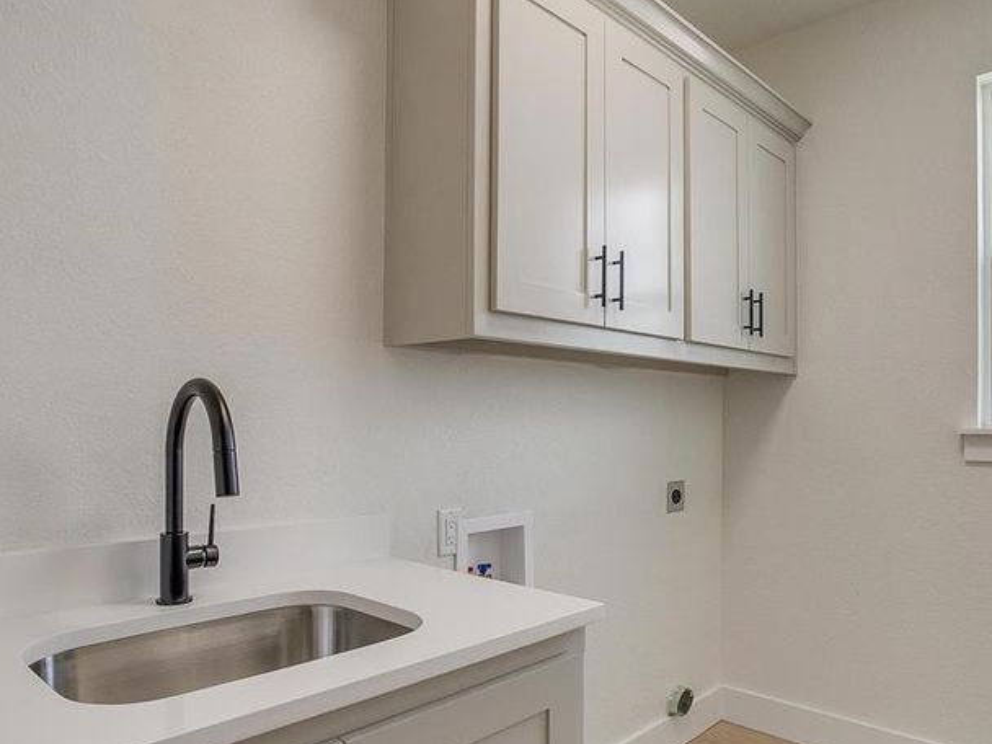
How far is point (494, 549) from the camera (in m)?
1.997
